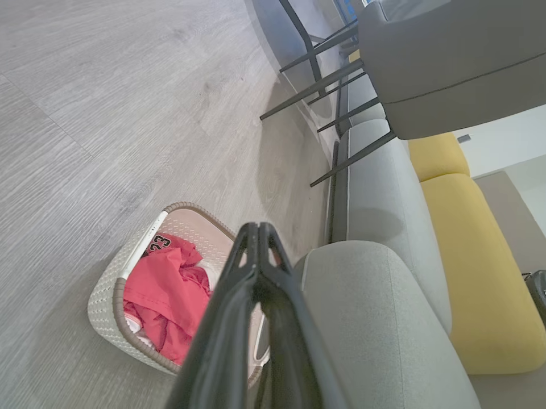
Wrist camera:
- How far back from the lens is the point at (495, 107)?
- About 852 mm.
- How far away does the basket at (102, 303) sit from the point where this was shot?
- About 358 mm.
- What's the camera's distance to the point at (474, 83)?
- About 812 mm.
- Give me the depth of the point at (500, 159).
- About 2278 mm.
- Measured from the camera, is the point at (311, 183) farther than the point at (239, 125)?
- Yes.
